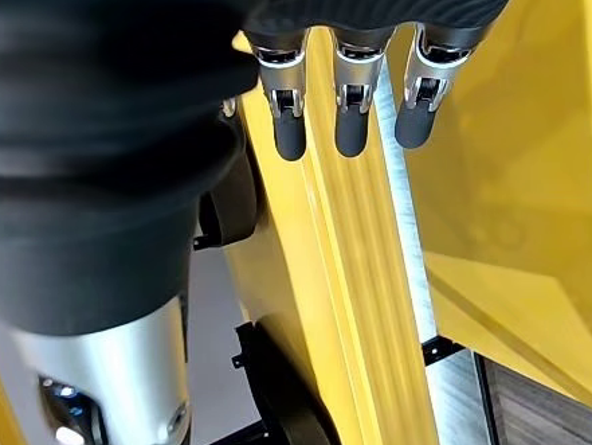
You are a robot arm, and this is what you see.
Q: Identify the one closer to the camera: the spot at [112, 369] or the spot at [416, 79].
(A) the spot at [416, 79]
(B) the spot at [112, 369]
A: B
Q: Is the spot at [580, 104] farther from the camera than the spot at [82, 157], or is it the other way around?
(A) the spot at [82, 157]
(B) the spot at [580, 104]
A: B
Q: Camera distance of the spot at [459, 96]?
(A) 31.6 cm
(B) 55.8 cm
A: B
